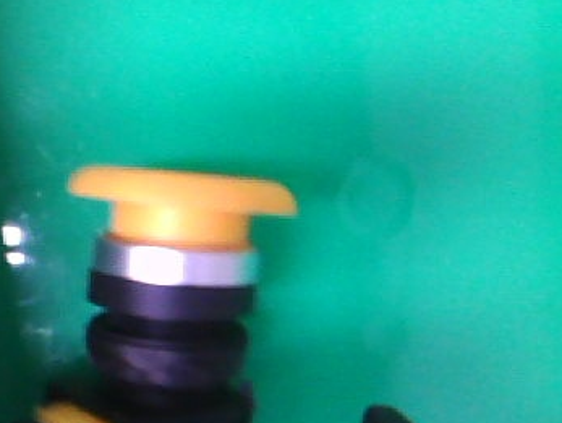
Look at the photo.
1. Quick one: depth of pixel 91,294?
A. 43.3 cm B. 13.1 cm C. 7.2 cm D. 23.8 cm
B.
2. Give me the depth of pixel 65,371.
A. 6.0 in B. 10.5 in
A.
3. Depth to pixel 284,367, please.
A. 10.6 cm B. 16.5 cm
B.
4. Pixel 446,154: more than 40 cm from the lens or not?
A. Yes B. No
B.
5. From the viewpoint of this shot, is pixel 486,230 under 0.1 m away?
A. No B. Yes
A.
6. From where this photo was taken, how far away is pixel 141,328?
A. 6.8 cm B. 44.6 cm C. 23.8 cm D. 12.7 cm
D.
